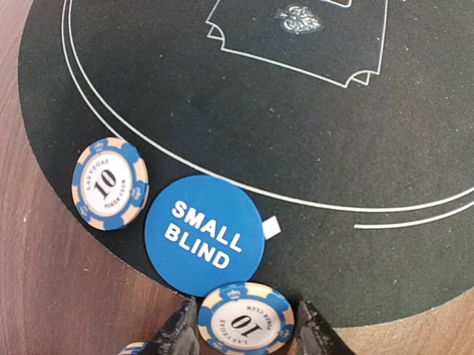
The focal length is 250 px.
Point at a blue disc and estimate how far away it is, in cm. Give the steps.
Position in the image: (204, 239)
Edges: (183, 178), (222, 284)
Span in pixels = sqrt((222 - 183)^2 + (284 - 178)^2) = 113 px
Real span: about 4.5 cm
Depth = focal length * real span / span in pixels = 250 * 4.5 / 113 = 10.0 cm
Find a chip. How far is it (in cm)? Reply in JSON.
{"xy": [109, 188], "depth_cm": 9.5}
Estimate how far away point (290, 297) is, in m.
0.094
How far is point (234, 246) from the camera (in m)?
0.094
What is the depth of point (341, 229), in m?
0.095
